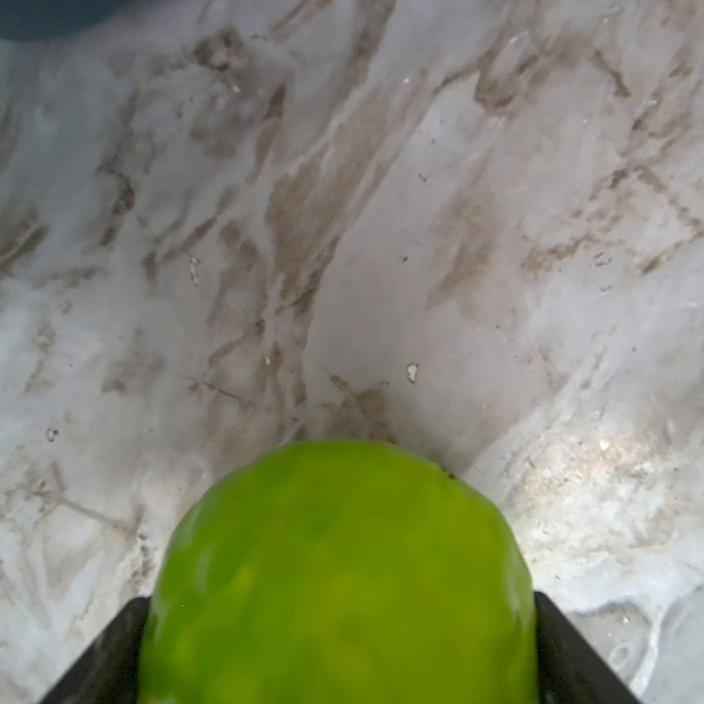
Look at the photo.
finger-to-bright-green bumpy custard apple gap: 35 millimeters
